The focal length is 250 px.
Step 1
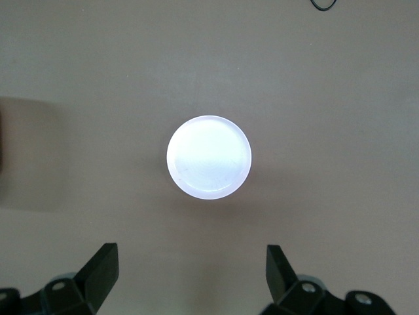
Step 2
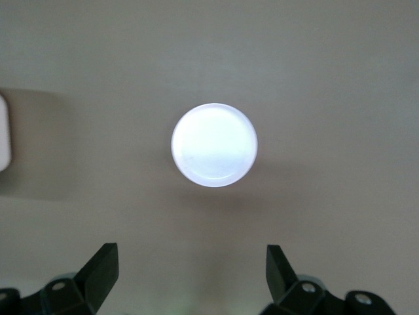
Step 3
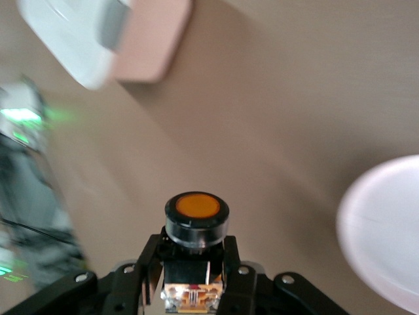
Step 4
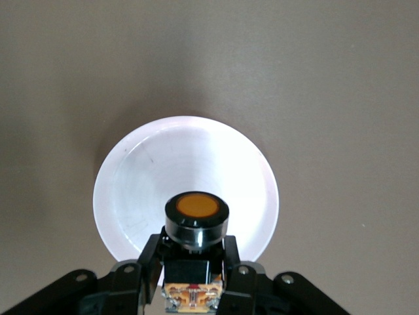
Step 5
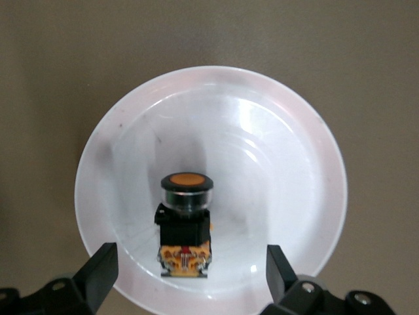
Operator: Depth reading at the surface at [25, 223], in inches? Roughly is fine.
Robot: 7 in
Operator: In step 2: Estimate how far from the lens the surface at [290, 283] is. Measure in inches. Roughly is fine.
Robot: 4 in
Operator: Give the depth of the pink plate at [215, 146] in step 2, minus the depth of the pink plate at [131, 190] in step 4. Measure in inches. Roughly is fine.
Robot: 12 in
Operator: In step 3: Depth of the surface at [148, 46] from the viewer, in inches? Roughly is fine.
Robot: 17 in
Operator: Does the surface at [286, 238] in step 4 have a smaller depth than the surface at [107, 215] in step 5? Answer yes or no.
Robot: no
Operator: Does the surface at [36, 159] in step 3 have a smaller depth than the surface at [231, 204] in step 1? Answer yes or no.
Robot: no
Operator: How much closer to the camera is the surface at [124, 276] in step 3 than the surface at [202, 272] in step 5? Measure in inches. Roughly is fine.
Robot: 2 in
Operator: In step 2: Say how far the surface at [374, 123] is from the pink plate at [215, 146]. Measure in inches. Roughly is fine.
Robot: 14 in
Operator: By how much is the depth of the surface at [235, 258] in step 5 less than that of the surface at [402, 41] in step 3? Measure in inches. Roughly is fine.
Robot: 3 in
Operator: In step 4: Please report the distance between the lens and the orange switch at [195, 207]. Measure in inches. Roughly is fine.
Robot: 6 in
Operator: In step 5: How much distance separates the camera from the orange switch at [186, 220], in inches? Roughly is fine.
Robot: 6 in
